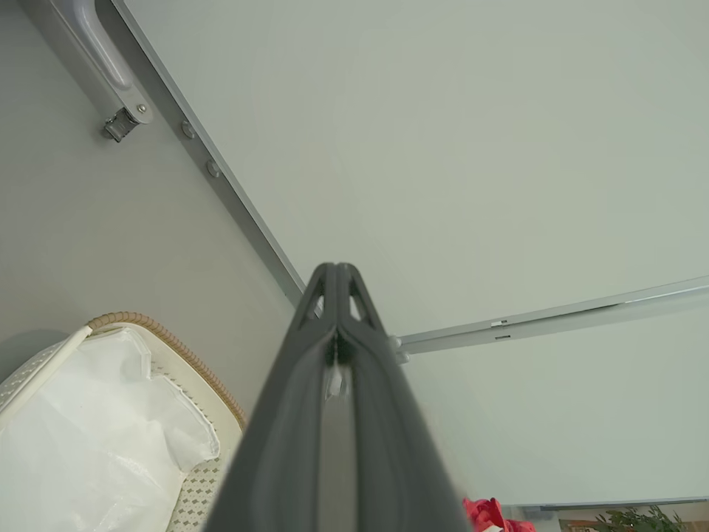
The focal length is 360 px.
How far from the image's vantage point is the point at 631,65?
53.0 cm

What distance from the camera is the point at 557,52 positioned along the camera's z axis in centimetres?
53.2

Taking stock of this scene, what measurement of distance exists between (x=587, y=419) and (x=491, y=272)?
24.42 inches

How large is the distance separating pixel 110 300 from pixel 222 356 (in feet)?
0.792

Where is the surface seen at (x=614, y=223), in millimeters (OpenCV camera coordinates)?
(485, -80, 693)

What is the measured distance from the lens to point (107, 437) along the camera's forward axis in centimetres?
40.6

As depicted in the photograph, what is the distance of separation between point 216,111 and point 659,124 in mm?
742

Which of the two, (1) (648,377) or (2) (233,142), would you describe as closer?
(2) (233,142)

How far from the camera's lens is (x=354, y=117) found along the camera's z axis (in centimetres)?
62.1

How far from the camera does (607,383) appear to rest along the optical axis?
37.89 inches

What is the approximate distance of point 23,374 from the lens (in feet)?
1.033

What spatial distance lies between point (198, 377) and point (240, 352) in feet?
0.919

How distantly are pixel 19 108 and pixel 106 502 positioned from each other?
0.518 m

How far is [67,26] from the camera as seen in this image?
450 mm

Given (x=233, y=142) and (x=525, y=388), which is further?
(x=525, y=388)

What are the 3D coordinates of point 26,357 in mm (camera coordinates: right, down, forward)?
(-386, 110, 385)

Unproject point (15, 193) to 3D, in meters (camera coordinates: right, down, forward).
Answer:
(-0.431, -0.092, 0.408)

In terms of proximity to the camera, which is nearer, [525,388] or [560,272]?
[560,272]

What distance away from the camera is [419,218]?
0.730 meters

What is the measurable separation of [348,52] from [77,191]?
1.525 feet

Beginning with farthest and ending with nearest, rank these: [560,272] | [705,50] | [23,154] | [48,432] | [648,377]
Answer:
[648,377] > [560,272] > [705,50] > [23,154] > [48,432]

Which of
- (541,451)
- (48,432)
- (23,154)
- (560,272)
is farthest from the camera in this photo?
(541,451)

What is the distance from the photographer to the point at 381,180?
688 mm
